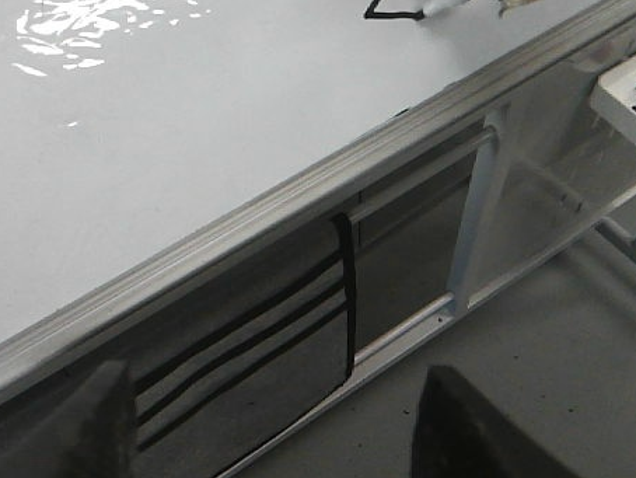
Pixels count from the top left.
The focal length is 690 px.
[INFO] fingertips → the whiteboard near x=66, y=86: 0.23 meters.
